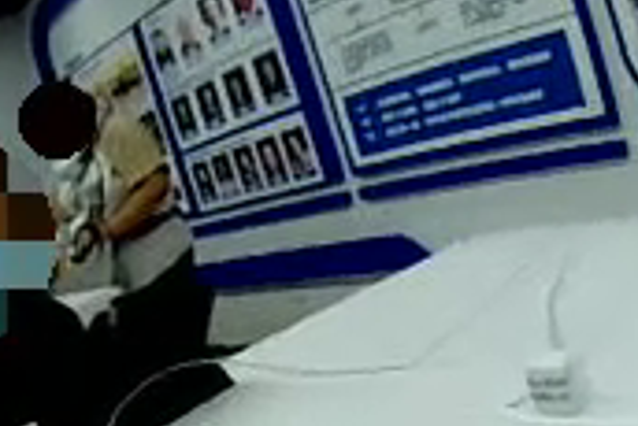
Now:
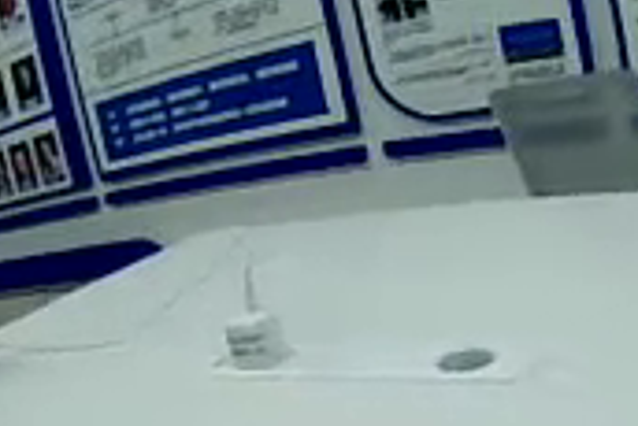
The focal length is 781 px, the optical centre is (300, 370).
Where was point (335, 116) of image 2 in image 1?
[593, 108]
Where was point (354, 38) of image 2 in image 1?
[606, 27]
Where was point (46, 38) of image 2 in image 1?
[287, 33]
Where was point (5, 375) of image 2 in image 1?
[272, 400]
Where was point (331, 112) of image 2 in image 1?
[589, 105]
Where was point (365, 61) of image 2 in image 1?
[620, 50]
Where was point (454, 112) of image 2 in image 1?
out of view
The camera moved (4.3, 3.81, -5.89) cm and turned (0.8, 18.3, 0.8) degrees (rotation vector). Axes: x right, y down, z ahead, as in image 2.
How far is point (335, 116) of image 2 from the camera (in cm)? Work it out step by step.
Same point in image 1: (593, 108)
Lens distortion: too large to triangulate
Estimated depth ≈ 243.7 cm
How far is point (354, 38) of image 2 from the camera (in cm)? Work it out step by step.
Same point in image 1: (606, 27)
Lens distortion: too large to triangulate
Estimated depth ≈ 227.3 cm
